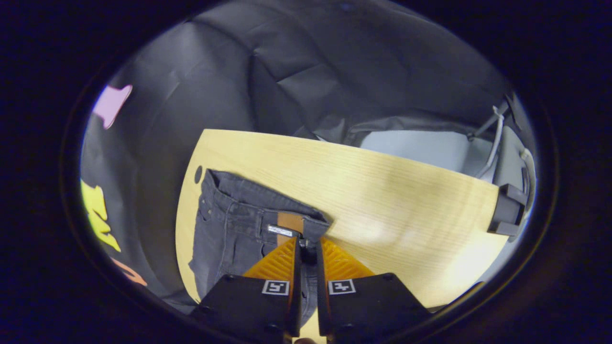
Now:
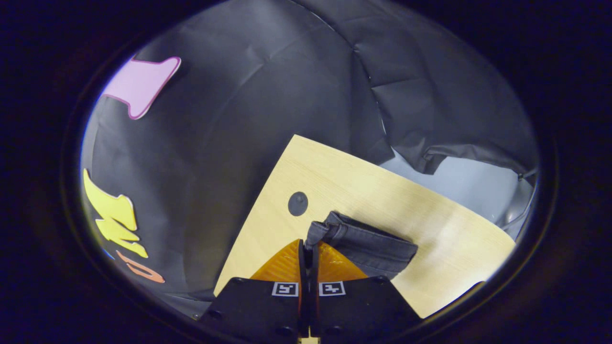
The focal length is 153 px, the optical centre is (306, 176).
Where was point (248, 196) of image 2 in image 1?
[177, 182]
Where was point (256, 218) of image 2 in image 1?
[183, 199]
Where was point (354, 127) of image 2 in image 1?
[258, 117]
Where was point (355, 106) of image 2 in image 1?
[256, 99]
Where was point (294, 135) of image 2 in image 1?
[205, 129]
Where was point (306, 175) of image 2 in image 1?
[205, 154]
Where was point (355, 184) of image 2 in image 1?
[223, 148]
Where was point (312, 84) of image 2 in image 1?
[215, 89]
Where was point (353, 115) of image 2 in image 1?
[254, 107]
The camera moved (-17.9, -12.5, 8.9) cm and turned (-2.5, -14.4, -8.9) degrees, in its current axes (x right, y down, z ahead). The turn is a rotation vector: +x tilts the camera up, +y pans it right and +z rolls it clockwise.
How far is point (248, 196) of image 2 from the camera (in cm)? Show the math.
Match in image 1: (177, 182)
Lens distortion: too large to triangulate
Estimated depth: about 42.6 cm
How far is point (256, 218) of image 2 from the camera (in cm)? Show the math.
Match in image 1: (183, 199)
Lens distortion: too large to triangulate
Estimated depth: about 41.5 cm
